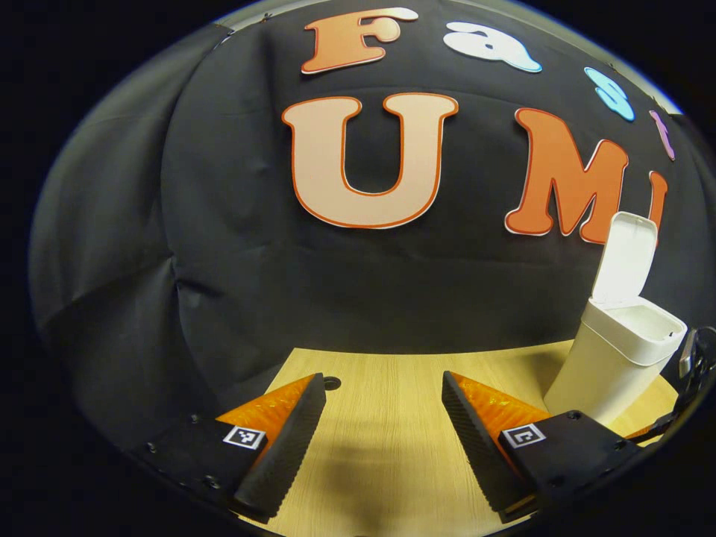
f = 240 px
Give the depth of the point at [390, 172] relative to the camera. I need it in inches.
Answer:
About 14.6 inches
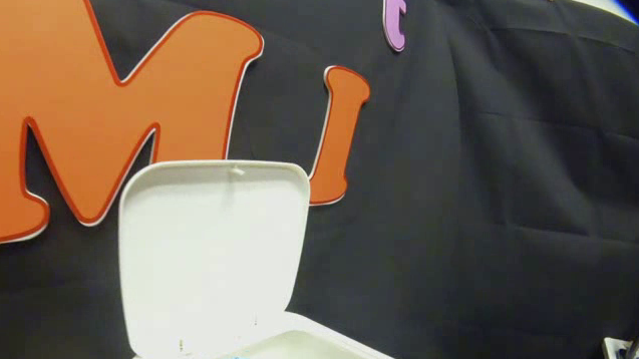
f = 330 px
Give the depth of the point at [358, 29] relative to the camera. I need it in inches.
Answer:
About 24.6 inches
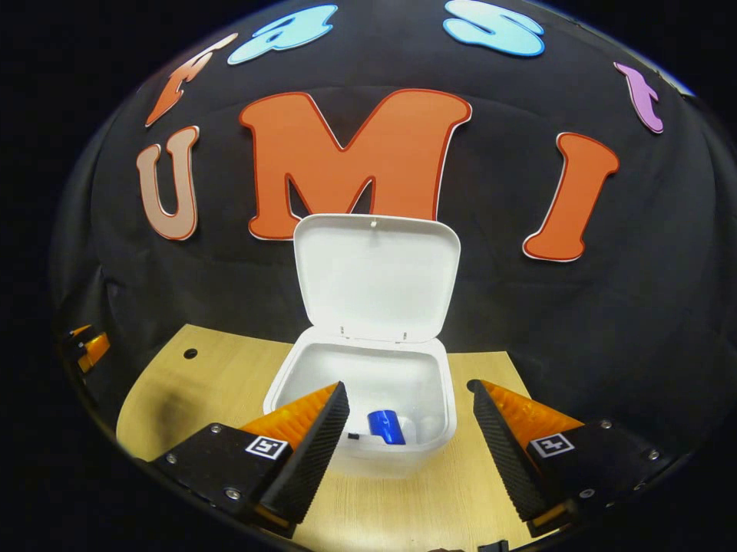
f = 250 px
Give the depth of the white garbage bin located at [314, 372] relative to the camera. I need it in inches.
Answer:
About 12.6 inches
